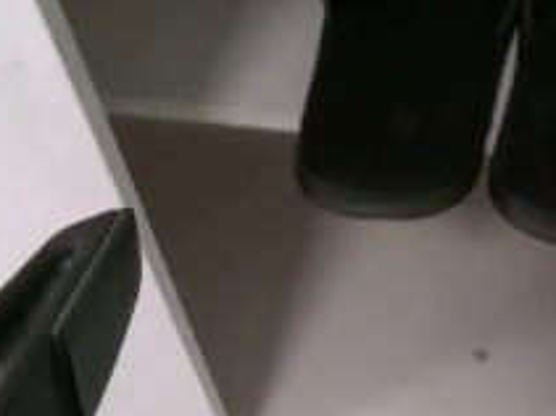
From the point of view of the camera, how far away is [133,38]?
1.266 feet

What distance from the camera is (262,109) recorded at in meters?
0.354

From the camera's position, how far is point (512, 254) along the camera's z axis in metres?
0.556

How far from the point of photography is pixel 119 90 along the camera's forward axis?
368mm

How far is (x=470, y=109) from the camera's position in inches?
12.76

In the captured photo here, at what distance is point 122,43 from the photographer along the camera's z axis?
384 mm

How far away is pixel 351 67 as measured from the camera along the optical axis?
1.126ft

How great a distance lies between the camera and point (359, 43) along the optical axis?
34.8cm

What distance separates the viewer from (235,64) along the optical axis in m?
0.370
